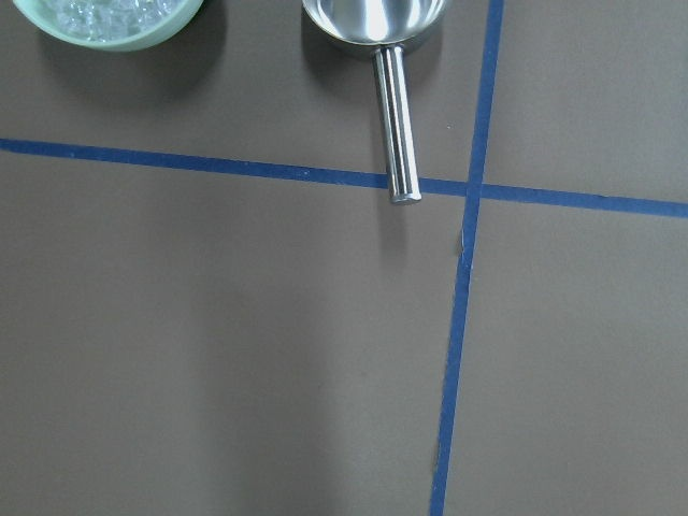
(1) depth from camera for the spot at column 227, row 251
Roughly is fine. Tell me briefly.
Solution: It's roughly 356 millimetres from the lens.
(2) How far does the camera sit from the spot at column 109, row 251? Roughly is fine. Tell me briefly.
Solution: Estimated at 360 millimetres.
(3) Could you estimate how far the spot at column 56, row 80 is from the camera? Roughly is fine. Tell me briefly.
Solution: It's roughly 356 millimetres from the lens.
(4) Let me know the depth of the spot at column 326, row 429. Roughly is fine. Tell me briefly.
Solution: It's roughly 359 millimetres from the lens.
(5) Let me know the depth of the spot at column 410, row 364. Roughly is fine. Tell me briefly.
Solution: Estimated at 354 millimetres.
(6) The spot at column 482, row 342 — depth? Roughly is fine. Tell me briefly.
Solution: Close to 351 millimetres.
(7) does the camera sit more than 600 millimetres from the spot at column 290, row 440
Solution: No
